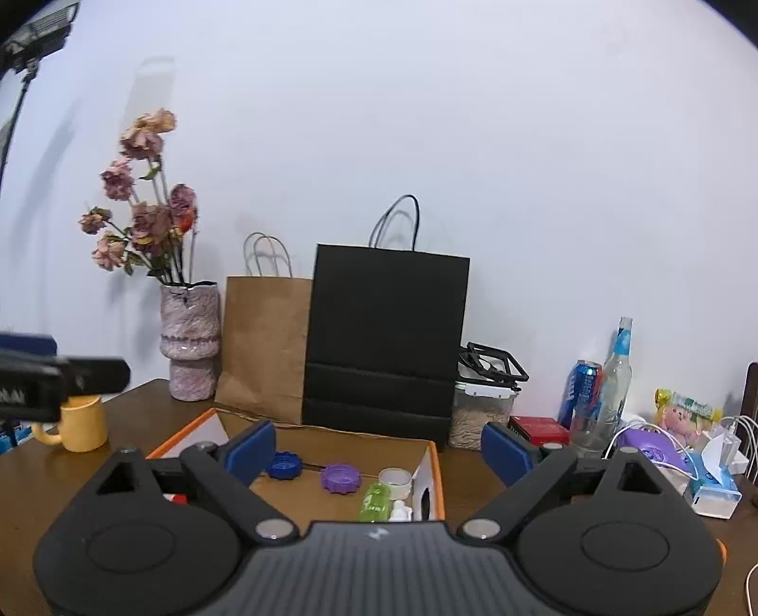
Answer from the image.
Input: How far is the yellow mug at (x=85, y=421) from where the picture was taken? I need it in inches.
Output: approx. 15.4 in
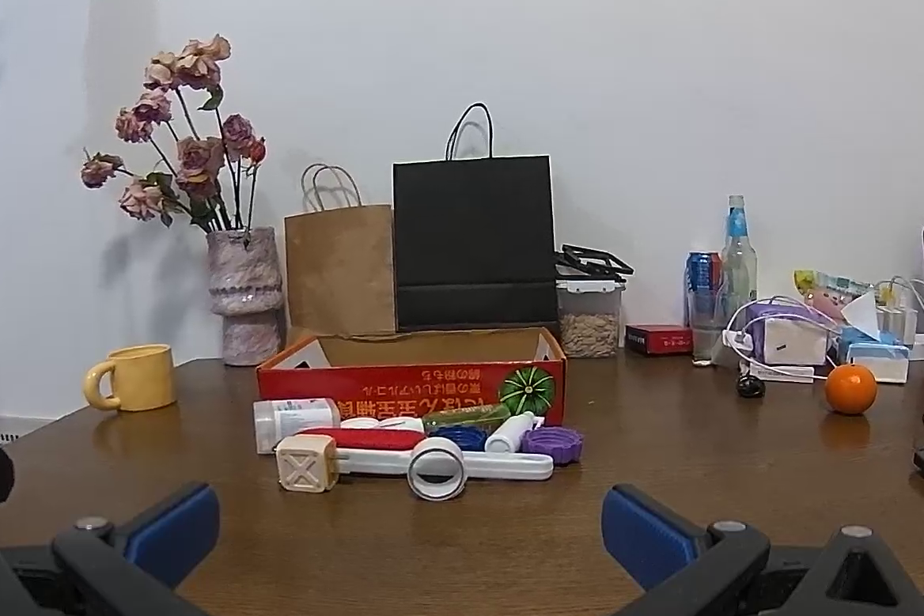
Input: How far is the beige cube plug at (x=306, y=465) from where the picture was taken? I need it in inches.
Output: approx. 18.4 in
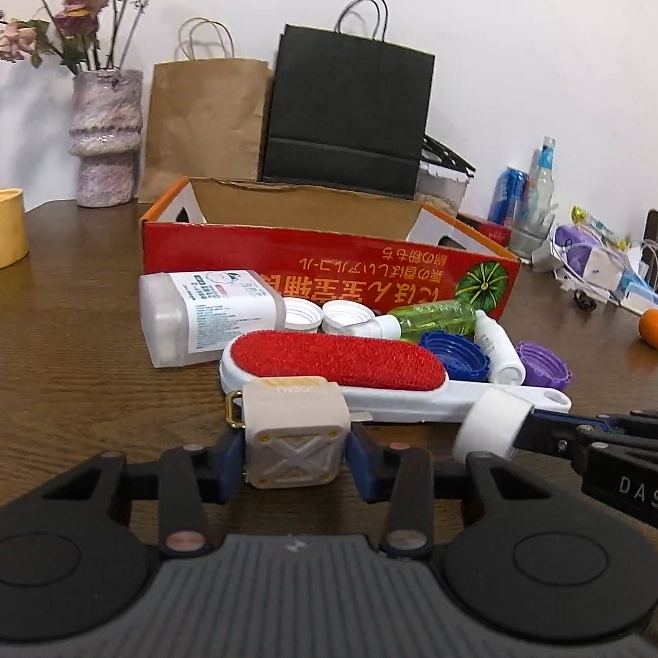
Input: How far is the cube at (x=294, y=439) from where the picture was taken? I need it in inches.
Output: approx. 5.5 in
